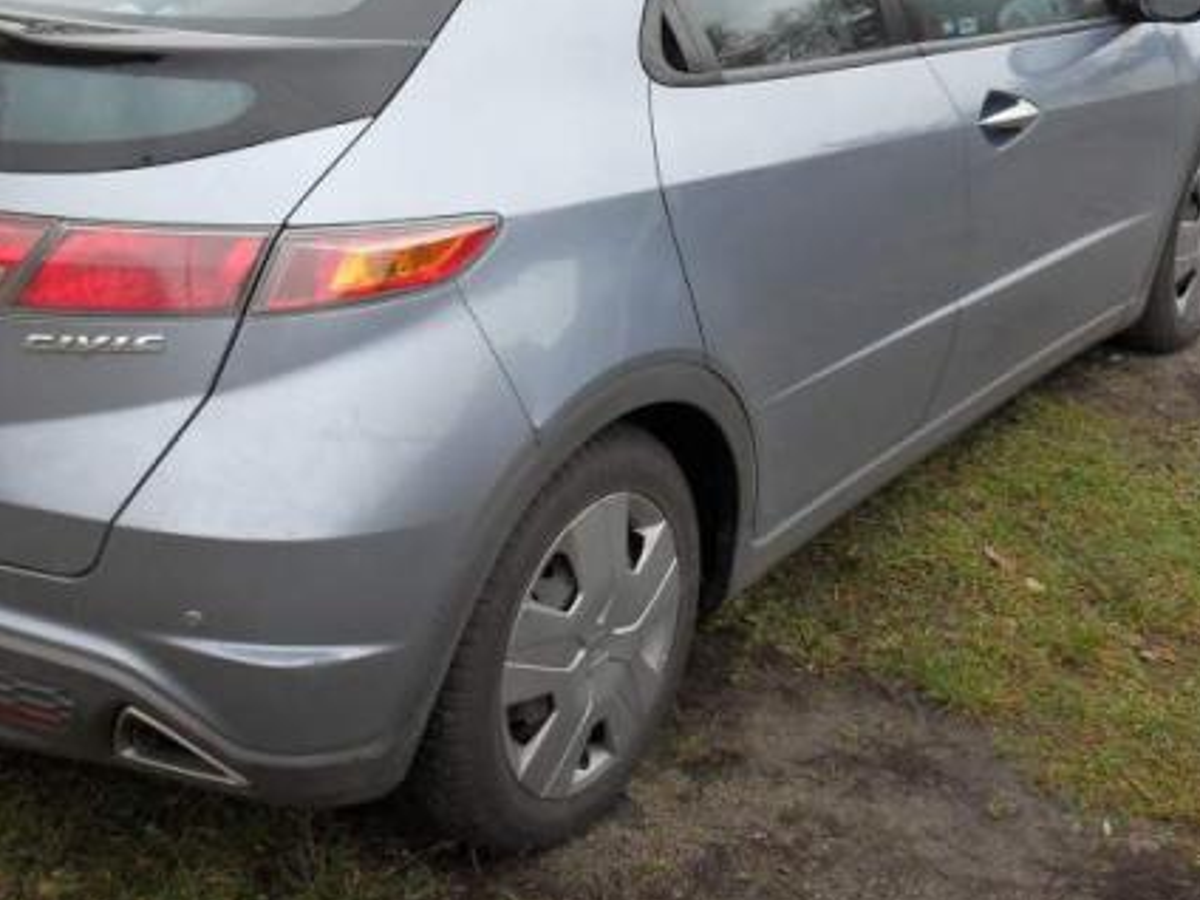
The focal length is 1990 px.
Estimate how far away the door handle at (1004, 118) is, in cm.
361.6
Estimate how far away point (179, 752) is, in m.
2.492
